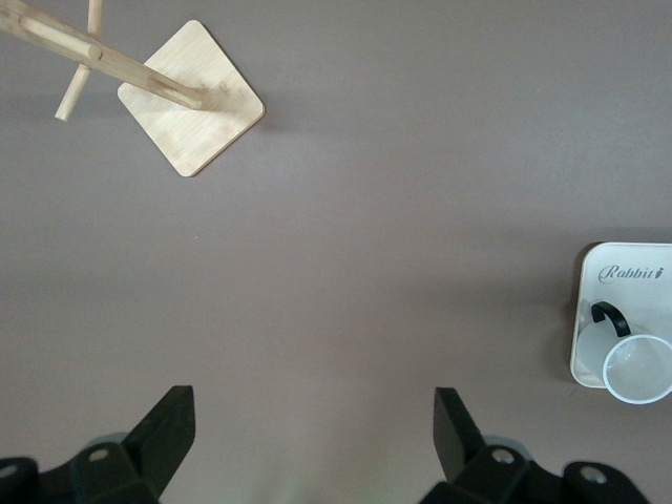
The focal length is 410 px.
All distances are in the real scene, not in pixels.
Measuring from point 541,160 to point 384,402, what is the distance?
1.412ft

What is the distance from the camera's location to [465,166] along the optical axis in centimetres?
57.5

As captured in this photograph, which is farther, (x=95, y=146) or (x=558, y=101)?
(x=95, y=146)

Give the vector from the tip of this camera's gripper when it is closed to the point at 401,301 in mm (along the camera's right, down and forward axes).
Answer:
(104, 6, 451)

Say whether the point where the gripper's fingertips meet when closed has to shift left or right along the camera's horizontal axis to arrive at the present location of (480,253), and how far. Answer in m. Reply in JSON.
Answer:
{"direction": "right", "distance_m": 0.216}

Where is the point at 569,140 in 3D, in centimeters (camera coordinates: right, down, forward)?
(31.8, -16.1, 55.7)

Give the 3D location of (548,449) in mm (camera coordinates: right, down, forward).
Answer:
(331, 306, 637)

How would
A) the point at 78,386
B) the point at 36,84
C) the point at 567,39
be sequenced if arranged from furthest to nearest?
the point at 78,386, the point at 36,84, the point at 567,39

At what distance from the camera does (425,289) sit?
1.998 ft

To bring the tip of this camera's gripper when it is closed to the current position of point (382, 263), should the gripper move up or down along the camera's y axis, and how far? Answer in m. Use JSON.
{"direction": "up", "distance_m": 0.052}

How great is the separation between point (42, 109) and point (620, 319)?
2.855ft

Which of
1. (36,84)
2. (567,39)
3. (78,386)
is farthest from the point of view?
(78,386)

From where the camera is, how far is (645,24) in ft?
1.728

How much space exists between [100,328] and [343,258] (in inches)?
16.48

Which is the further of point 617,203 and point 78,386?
point 78,386

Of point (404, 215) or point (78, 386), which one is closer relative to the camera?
point (404, 215)

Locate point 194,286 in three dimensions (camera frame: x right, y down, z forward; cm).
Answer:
(-22.7, 4.7, 63.8)

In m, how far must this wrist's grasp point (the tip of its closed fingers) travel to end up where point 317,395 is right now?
0.514

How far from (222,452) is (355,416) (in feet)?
0.781

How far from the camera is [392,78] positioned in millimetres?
562

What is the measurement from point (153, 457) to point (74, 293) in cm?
65.6

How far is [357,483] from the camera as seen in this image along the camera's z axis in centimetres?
67.4

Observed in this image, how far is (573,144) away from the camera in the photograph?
0.558 meters

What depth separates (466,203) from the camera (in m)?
0.583

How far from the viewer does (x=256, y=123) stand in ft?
1.926

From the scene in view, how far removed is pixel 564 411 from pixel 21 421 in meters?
0.908

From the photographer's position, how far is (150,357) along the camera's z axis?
2.181 feet
